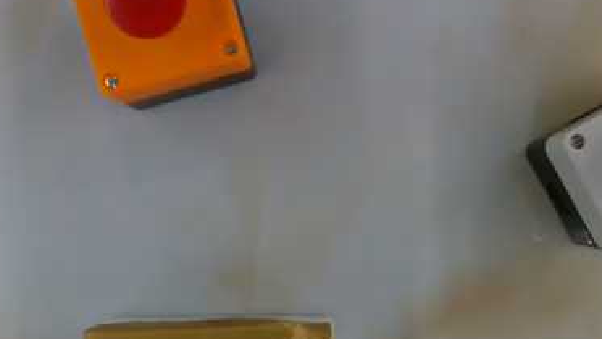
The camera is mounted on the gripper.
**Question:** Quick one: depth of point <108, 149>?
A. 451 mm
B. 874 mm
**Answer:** A

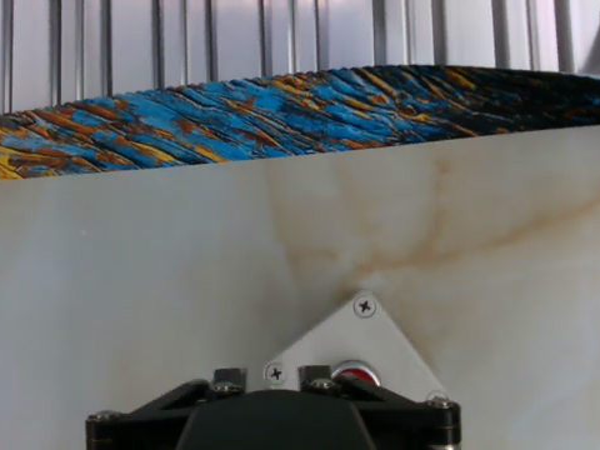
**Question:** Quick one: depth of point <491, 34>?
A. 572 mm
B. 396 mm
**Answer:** B

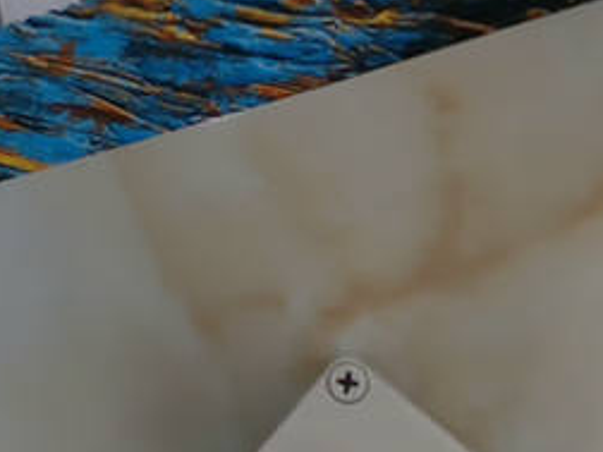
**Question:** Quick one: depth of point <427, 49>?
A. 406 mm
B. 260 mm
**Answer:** A

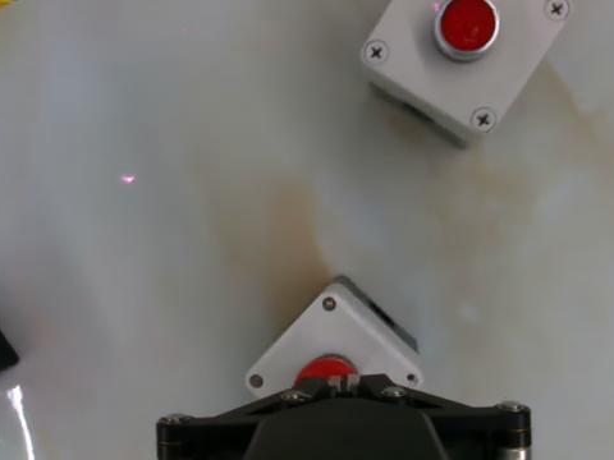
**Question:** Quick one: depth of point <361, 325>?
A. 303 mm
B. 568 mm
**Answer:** A

